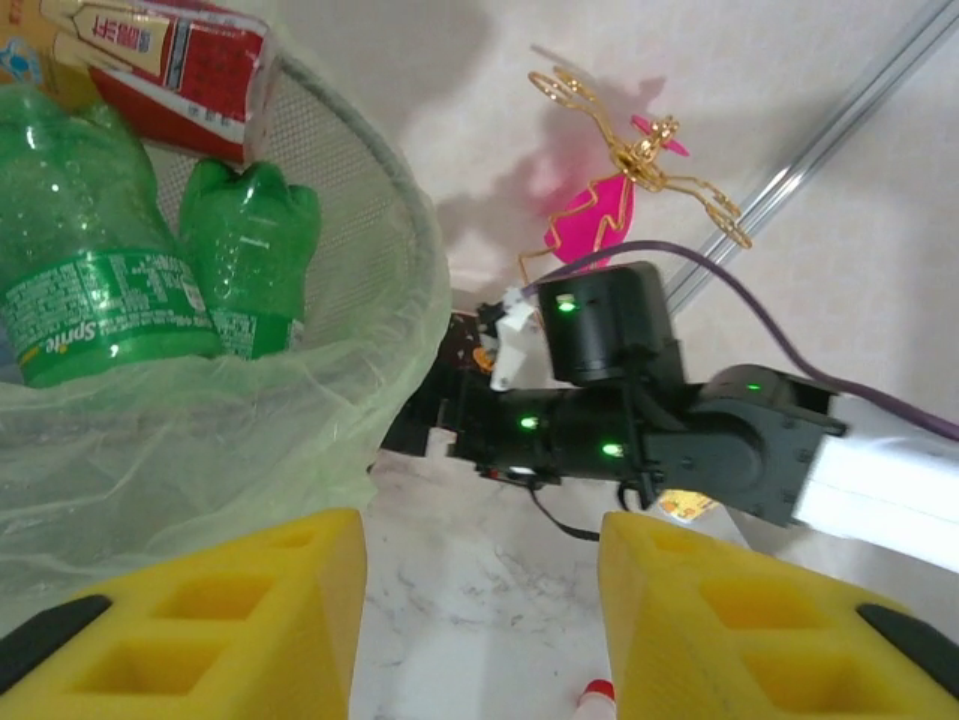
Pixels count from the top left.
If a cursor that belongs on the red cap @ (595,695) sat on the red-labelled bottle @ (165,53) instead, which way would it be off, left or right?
Left

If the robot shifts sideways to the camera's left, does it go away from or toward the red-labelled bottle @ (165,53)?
Toward

